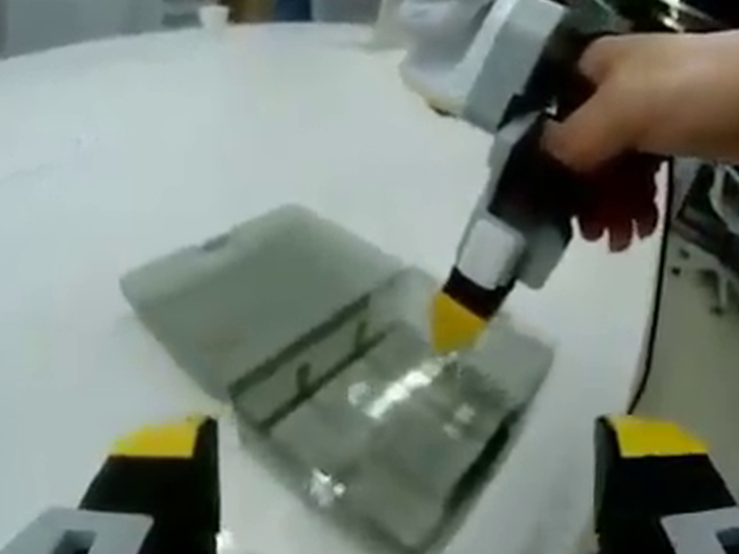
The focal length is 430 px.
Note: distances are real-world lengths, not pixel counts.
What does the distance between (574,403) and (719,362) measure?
1.931m

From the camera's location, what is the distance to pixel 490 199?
0.564 ft

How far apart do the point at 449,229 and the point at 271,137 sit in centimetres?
25.3

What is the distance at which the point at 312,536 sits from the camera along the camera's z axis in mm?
192

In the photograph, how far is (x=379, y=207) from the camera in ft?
1.438

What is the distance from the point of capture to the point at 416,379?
11.16 inches

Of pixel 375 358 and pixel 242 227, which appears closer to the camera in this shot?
pixel 375 358

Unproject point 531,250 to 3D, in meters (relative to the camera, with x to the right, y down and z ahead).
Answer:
(0.070, -0.011, 0.179)

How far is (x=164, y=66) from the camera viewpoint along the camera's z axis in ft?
2.208

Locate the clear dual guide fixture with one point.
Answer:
(392, 426)

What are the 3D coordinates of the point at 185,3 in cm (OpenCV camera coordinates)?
(-121.1, -168.4, 215.8)

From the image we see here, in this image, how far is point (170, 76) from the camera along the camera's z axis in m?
0.633

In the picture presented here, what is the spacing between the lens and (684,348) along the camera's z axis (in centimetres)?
155.0

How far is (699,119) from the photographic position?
11.7 centimetres

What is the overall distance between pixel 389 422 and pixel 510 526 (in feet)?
0.320

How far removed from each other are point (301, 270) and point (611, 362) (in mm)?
267

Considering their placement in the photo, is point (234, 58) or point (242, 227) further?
point (234, 58)

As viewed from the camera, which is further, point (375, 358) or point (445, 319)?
point (375, 358)
